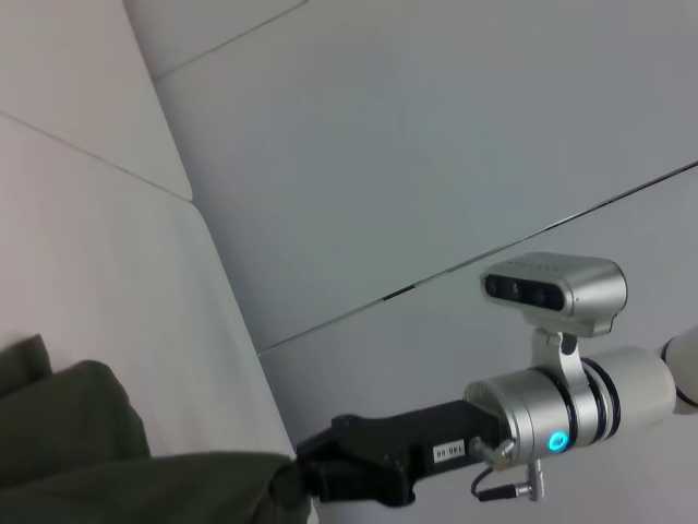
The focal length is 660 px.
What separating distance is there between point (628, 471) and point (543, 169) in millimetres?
336

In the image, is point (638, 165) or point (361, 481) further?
point (638, 165)

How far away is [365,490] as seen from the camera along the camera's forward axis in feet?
1.314

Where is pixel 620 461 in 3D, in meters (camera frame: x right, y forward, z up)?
(0.298, 0.717, -0.209)

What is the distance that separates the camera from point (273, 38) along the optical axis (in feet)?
2.592

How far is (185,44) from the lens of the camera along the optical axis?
0.810 metres

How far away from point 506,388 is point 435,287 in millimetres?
311

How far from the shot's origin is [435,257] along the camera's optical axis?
753 mm

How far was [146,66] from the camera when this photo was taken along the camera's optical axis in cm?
81.9

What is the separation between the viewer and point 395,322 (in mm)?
759

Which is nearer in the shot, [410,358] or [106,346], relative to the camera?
[106,346]

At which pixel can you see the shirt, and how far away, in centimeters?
(99, 448), 39.5 centimeters

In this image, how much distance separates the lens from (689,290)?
709 millimetres

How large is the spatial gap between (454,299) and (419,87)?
0.802ft

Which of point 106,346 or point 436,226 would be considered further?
point 436,226

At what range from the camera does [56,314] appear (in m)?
0.429

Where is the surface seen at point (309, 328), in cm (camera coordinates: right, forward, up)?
(-3.8, 77.7, -7.3)

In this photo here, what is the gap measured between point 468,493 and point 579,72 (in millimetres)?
478
